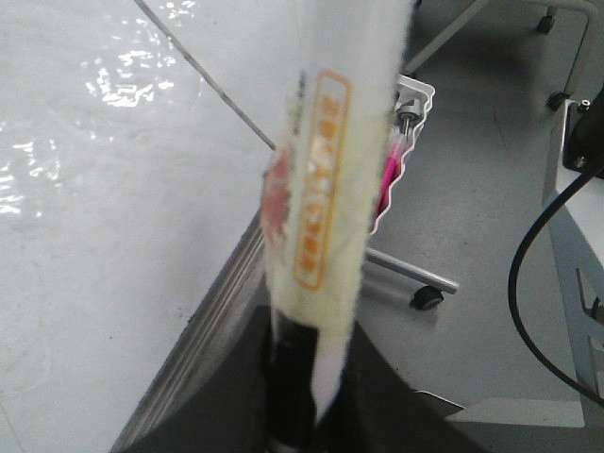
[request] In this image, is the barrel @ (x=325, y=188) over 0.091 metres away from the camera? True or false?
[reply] False.
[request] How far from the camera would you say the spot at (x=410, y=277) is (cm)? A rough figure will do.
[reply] 124 centimetres.
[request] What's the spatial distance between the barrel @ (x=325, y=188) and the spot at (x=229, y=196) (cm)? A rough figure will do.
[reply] 14 centimetres.
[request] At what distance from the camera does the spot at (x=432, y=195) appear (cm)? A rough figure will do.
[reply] 142 centimetres.
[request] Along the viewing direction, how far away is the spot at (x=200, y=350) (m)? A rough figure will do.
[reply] 0.18 metres.
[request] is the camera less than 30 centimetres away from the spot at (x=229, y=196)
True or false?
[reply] True.
